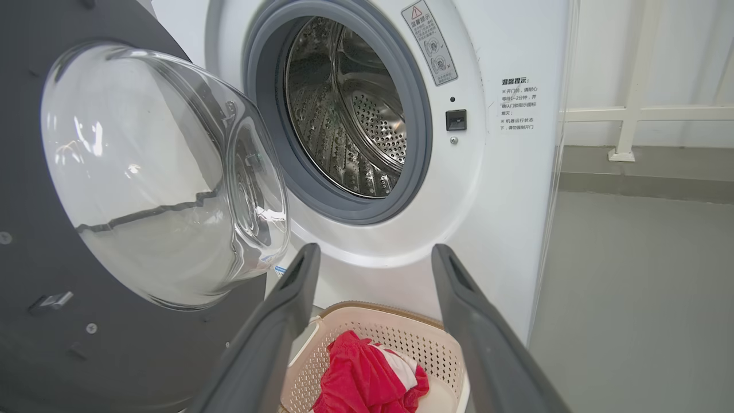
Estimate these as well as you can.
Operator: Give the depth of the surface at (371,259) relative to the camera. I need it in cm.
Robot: 48.3 centimetres
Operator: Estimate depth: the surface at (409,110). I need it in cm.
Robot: 30.1 centimetres
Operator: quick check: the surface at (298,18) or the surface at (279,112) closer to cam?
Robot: the surface at (298,18)
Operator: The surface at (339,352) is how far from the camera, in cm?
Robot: 39.5 centimetres
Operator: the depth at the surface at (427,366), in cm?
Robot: 47.6 centimetres
